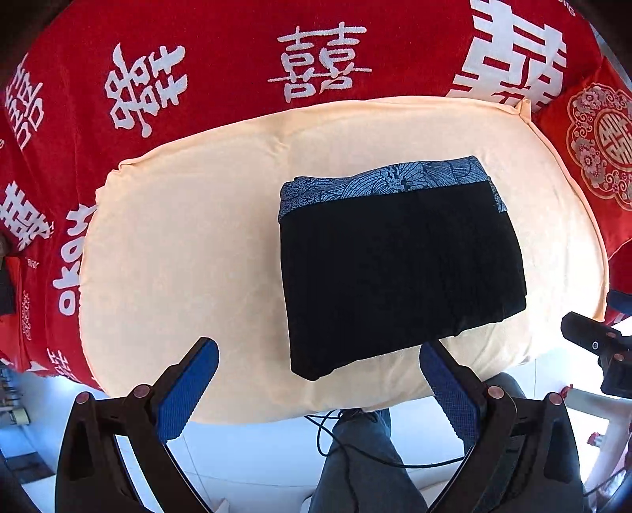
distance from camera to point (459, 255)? 8.8 in
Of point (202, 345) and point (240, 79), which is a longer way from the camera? Point (240, 79)
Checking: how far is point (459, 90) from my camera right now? 13.3 in
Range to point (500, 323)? 10.8 in
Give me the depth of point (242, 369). 12.2 in
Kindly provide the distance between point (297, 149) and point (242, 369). 14.3 in
